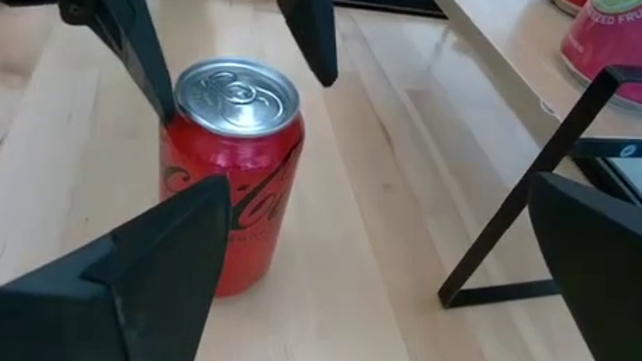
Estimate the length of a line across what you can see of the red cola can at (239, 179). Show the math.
True size ≈ 5.8 cm
Endpoints: (160, 158), (289, 193)
Apparent size = √((289 − 160)² + (193 − 158)²) = 134 px
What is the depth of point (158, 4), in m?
0.47
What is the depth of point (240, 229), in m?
0.21
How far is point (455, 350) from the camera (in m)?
0.27
